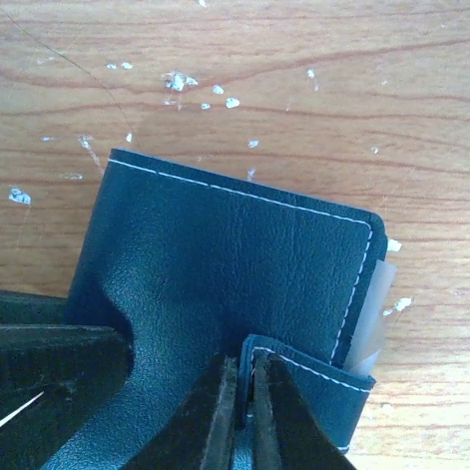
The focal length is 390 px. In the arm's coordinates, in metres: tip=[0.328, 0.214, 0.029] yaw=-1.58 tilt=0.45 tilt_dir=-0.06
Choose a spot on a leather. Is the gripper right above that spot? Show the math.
Leather: at (200, 259)
Where the gripper would land: (247, 345)
Gap right in the picture ~ -0.012 m
Gap up in the picture ~ 0.027 m
Picture right, in the arm's axes = (cos(yaw), sin(yaw)) = (cos(-1.58), sin(-1.58)) = (-0.009, -1.000)
Picture up, in the arm's axes = (-sin(yaw), cos(yaw)) = (1.000, -0.009)
Move = gap right * picture right + gap up * picture up = -0.012 * (-0.009, -1.000) + 0.027 * (1.000, -0.009) = (0.027, 0.012) m
Goal = tip + move = (0.328, 0.214) + (0.027, 0.012) = (0.355, 0.226) m
Length of the move = sqrt(0.027**2 + 0.012**2) = 0.030 m
Lined up (within 0.02 m)? 0.030 >= 0.02, so no
